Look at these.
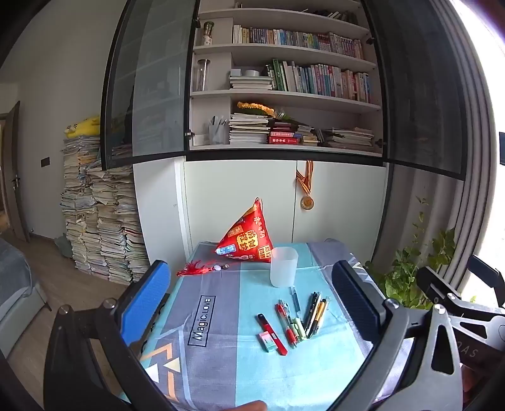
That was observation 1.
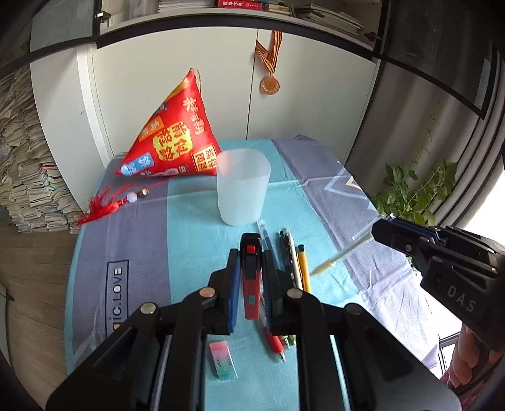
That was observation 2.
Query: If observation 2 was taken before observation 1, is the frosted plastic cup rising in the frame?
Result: no
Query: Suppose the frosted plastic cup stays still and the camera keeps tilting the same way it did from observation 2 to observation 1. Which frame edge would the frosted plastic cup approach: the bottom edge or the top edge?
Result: the bottom edge
